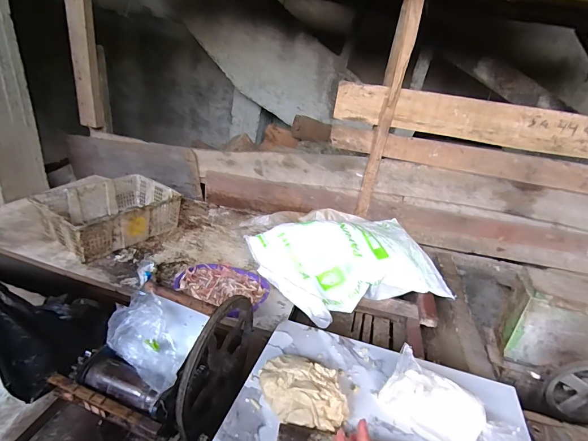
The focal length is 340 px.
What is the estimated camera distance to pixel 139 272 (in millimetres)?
1200

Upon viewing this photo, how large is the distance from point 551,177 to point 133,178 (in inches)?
74.87

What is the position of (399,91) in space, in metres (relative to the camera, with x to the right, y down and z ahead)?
(0.445, -0.543, 1.440)

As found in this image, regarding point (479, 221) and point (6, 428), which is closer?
point (6, 428)

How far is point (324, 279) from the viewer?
120.0cm

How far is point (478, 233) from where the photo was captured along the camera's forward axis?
5.407ft

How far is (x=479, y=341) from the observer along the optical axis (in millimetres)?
1088

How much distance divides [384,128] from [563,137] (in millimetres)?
731

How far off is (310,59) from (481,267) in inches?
70.72

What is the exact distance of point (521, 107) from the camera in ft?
4.634

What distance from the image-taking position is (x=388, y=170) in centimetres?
163.3

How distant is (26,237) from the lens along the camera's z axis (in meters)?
1.328

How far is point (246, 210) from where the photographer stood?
1.826 m

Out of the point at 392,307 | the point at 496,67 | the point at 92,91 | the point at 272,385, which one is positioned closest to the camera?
the point at 272,385

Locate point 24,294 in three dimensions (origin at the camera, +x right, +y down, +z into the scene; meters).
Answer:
(-0.874, 0.239, 1.106)

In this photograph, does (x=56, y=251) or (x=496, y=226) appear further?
(x=496, y=226)

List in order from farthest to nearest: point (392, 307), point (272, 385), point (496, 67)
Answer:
1. point (496, 67)
2. point (392, 307)
3. point (272, 385)

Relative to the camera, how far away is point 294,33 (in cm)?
247.3

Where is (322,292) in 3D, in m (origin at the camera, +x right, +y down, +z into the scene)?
(0.096, 0.243, 1.149)

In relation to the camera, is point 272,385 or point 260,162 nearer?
point 272,385

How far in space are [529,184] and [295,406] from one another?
4.881ft

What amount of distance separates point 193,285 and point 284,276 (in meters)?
0.300

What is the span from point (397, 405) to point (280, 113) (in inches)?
94.17
